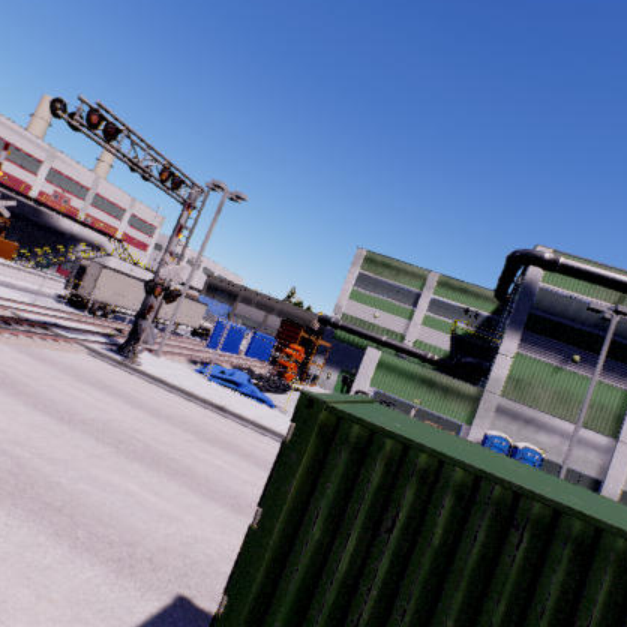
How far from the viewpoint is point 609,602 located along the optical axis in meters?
2.71

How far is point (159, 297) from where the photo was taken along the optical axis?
22.0 metres

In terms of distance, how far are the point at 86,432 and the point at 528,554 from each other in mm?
11423

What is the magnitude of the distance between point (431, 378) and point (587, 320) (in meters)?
10.3

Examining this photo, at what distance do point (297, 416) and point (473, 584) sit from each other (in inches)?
60.9

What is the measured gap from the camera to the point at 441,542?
3041 millimetres

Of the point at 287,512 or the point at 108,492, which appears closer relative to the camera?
the point at 287,512

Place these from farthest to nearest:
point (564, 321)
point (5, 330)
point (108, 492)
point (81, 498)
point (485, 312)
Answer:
point (485, 312)
point (564, 321)
point (5, 330)
point (108, 492)
point (81, 498)

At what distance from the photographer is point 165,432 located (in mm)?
14359

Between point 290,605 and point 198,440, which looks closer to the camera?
point 290,605

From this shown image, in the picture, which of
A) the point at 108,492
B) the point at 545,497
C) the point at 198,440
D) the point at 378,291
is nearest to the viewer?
the point at 545,497

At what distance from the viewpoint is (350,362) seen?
48793 millimetres

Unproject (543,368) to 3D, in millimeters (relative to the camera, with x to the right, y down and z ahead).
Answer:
(14437, 3455, 28991)

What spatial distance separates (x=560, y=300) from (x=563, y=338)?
2.42 meters

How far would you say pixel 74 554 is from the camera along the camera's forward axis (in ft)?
23.0

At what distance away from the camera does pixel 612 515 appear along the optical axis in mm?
3287

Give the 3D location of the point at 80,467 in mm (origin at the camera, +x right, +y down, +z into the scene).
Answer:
(-4611, 3081, 9922)

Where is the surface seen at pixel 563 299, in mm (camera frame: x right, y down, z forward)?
(15946, -869, 29465)

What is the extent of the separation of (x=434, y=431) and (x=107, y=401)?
43.5 feet

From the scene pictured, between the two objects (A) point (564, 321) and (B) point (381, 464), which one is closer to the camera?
(B) point (381, 464)

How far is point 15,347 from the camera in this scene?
1799 cm

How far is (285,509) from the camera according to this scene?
3.35m

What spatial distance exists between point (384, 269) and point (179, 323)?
21358 mm
